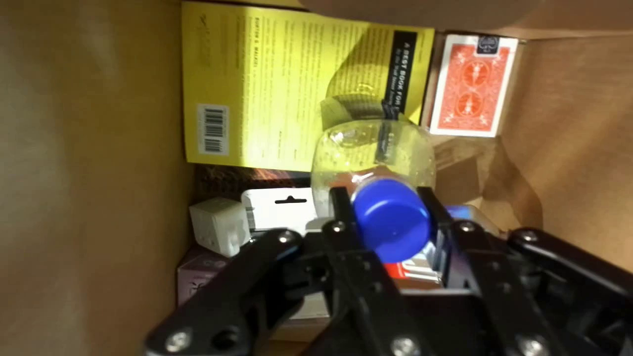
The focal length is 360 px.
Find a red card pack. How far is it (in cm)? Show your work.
Location: (472, 84)
Opposite edges: (438, 79), (507, 92)
Span in pixels = √((507 - 438)² + (92 - 79)²) = 70 px
True span ≈ 6.8 cm
Distance = focal length × true span / span in pixels = 360 × 6.8 / 70 = 35.0 cm
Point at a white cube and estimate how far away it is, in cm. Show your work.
Location: (220, 225)
Opposite edges: (215, 197), (226, 256)
Span in pixels = √((226 - 215)² + (256 - 197)²) = 60 px
True span ≈ 6.0 cm
Distance = focal length × true span / span in pixels = 360 × 6.0 / 60 = 36.0 cm
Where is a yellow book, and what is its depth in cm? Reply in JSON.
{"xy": [297, 84], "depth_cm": 31.4}
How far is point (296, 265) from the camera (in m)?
0.115
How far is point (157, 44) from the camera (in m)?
0.256
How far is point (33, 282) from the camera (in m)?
0.159
